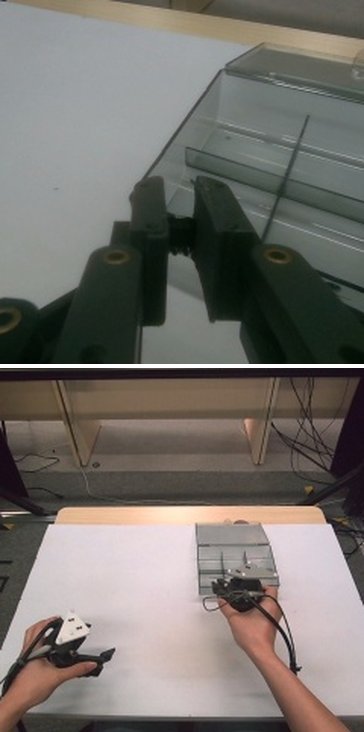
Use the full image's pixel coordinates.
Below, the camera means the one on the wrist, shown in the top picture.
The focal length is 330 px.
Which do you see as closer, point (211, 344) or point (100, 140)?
point (211, 344)

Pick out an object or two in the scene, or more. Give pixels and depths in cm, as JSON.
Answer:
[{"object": "box", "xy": [344, 155], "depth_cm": 22.5}, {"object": "small black screw", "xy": [178, 235], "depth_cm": 9.6}]

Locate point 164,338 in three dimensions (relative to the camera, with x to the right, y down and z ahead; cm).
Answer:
(-0.9, 7.5, 15.6)

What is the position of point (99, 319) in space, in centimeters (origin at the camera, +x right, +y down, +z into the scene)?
(-1.4, 2.3, 5.3)

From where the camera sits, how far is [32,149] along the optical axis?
24.0 cm

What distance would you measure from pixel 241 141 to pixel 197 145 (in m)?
0.036

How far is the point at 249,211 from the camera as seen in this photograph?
0.657 feet

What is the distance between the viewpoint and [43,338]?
0.189ft

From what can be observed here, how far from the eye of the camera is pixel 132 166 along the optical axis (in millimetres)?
229

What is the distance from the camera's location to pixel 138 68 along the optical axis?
308mm

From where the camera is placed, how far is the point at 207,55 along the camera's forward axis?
0.321 meters

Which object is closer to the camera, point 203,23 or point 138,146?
point 138,146

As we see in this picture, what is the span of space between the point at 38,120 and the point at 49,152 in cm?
4.2

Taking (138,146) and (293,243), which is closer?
(293,243)

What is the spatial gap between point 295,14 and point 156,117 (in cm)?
174.8

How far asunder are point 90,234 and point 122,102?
12.9cm

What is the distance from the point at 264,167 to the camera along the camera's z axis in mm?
224

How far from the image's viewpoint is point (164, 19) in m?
0.416
